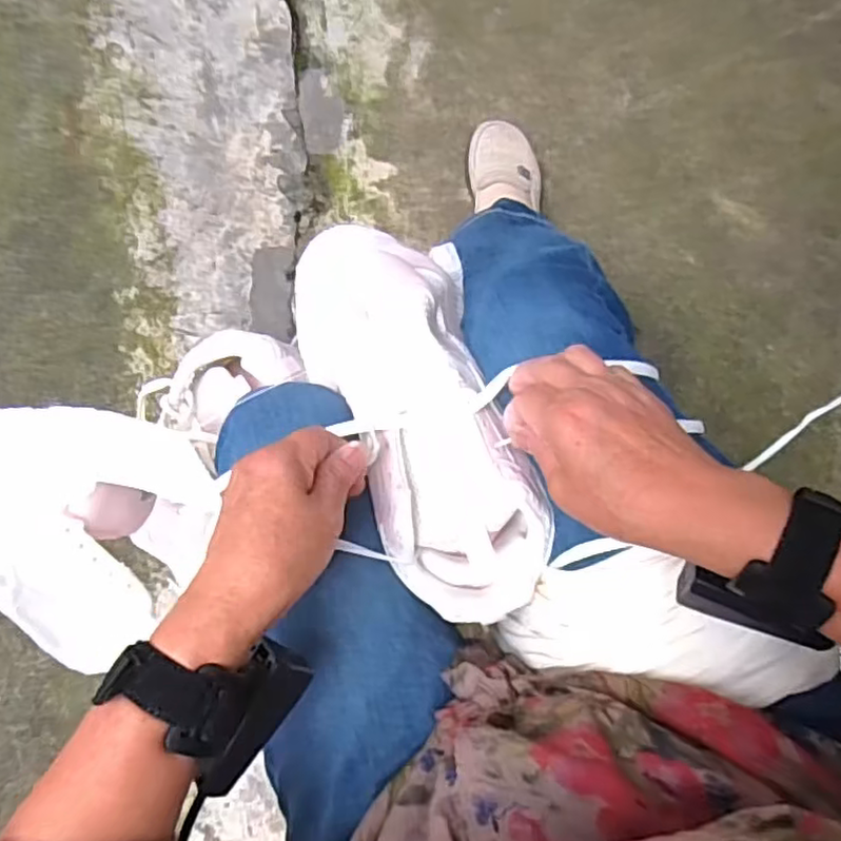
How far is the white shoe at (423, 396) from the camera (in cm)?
46.6
